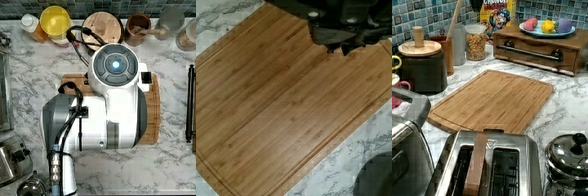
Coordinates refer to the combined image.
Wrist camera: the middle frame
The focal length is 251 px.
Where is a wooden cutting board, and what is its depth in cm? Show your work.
Pixel: (281, 110)
Edge pixels: (232, 30), (330, 151)
Size in pixels = sqrt((330 - 232)**2 + (151 - 30)**2) = 156 px
Physical size ~ 29.3 cm
Depth = focal length * physical size / size in pixels = 251 * 29.3 / 156 = 47.1 cm
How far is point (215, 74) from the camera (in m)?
0.471
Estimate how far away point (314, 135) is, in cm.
45.0
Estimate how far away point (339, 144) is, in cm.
44.7
